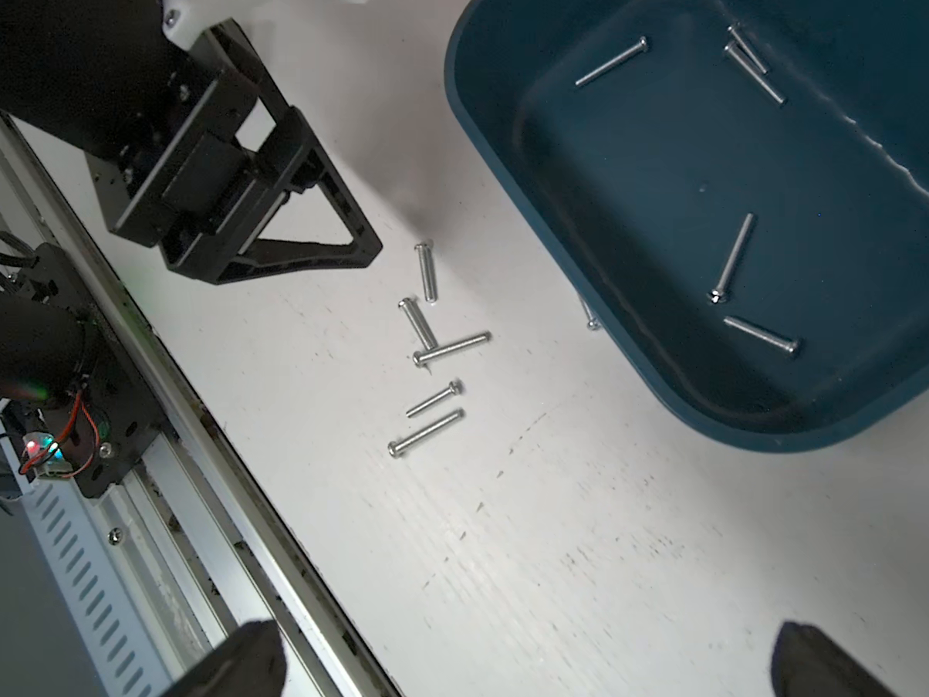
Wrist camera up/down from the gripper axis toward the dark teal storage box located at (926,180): Up.
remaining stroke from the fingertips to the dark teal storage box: 18 cm.
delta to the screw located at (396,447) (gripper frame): Left 7 cm, then down 8 cm, then forward 17 cm.
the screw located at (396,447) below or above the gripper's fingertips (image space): Above.
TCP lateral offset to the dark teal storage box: Right 18 cm.
